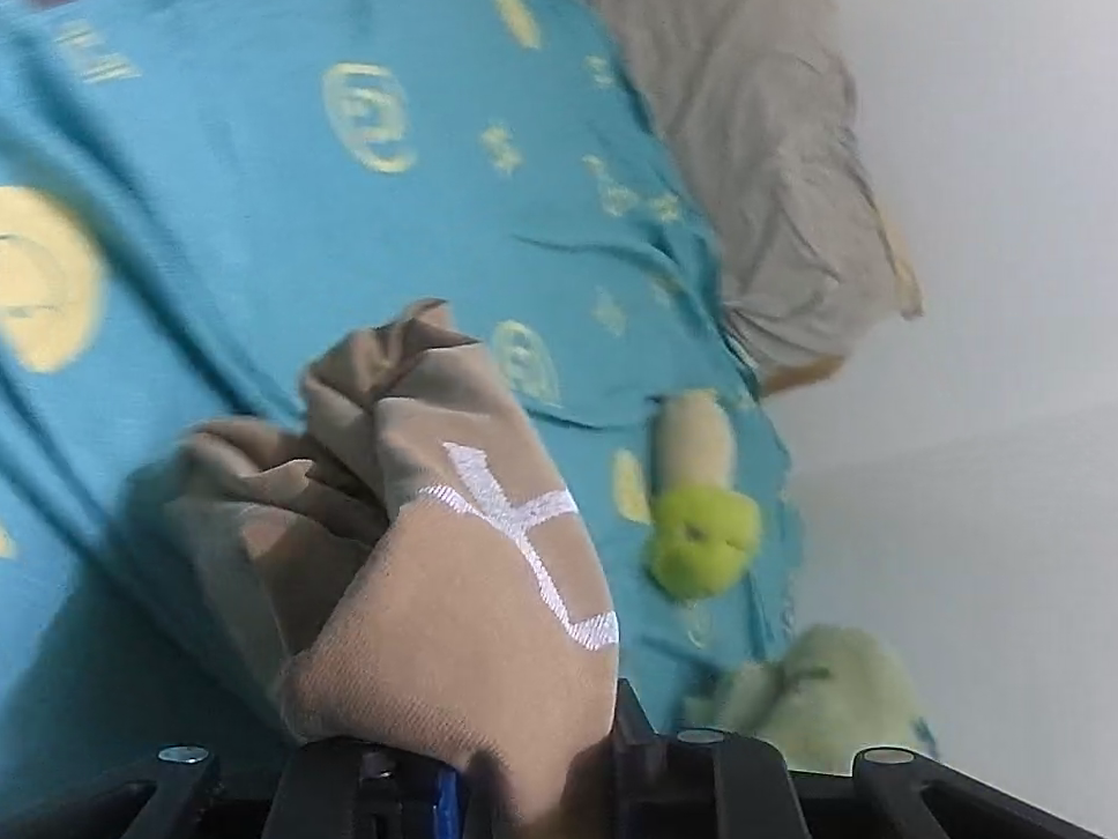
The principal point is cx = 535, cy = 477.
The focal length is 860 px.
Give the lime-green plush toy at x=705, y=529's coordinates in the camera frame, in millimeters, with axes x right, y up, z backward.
(149, -30, -756)
